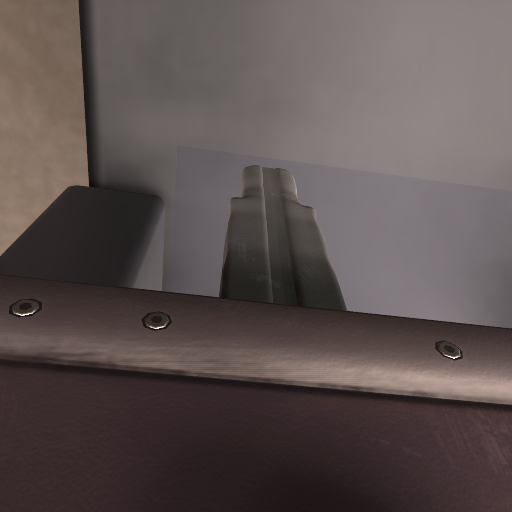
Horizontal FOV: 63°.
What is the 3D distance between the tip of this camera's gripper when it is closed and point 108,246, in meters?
0.097

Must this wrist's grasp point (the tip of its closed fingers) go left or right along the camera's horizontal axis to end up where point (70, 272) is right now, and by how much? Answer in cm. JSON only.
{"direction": "left", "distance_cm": 9.3}

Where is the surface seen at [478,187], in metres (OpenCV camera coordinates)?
(0.162, -0.050, 0.306)

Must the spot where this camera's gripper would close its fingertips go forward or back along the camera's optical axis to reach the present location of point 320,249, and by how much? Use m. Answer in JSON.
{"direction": "back", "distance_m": 0.063}

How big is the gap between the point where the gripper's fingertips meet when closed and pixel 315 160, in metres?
0.122

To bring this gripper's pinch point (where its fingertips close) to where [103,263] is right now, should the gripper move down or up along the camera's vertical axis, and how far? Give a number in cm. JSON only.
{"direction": "down", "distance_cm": 3.1}

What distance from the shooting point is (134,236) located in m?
0.242

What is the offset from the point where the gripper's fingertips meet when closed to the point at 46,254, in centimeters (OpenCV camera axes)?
(-11.0, 2.7, 3.0)

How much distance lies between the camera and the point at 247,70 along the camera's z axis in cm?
26.2

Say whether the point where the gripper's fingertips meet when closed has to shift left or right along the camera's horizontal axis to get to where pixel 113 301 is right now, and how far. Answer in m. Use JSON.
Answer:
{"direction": "left", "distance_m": 0.028}

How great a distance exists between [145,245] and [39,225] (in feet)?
0.195

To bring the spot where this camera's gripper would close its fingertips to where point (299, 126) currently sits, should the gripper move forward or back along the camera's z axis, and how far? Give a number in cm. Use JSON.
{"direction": "forward", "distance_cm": 9.7}

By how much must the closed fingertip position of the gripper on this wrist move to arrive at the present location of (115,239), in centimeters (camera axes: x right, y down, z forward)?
(-8.2, 1.8, 5.2)

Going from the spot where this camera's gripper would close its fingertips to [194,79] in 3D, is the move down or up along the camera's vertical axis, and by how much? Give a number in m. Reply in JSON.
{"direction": "up", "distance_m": 0.083}

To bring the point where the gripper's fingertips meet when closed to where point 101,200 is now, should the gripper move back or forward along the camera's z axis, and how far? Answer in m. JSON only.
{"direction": "forward", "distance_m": 0.092}

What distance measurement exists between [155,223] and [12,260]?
3.41 inches

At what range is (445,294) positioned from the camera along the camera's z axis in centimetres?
35.5

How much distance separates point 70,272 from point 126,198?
93mm

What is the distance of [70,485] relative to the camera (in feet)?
0.145

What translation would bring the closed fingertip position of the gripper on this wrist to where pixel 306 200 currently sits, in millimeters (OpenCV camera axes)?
(33, -13, 124)
